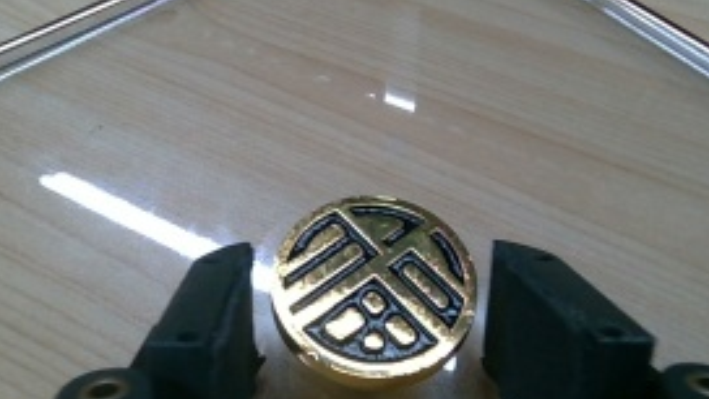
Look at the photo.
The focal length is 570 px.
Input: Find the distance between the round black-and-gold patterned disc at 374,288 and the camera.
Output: Depth: 84 millimeters.
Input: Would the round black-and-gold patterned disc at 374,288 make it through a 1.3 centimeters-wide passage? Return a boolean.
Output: false
